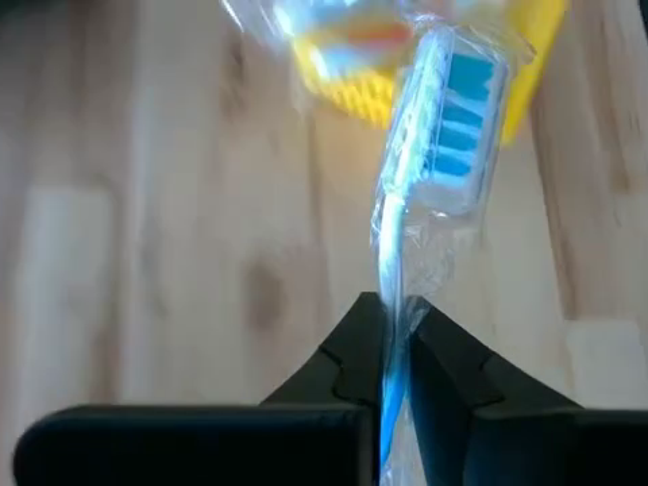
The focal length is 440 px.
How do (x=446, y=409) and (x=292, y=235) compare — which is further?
(x=292, y=235)

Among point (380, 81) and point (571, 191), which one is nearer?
point (380, 81)

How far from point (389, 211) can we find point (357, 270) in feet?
0.414

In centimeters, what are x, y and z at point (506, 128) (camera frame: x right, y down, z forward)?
(7.9, -4.9, 18.4)

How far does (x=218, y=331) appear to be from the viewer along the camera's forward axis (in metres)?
0.207

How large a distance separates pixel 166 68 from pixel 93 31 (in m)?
0.043

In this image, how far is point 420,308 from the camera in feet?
0.310

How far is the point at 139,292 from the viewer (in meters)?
0.208

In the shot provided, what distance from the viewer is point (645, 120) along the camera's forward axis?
0.255 metres

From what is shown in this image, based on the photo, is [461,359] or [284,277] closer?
[461,359]

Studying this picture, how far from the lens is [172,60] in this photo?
237 millimetres

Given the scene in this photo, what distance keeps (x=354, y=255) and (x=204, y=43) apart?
14.1 centimetres

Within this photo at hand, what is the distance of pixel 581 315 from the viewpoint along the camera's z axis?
223mm

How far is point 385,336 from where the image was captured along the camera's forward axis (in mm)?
86

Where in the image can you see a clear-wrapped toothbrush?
(436,123)

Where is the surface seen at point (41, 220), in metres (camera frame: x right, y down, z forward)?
(-0.132, -0.010, 0.212)

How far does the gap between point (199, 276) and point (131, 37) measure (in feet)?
0.442

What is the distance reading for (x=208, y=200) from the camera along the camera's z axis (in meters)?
0.221
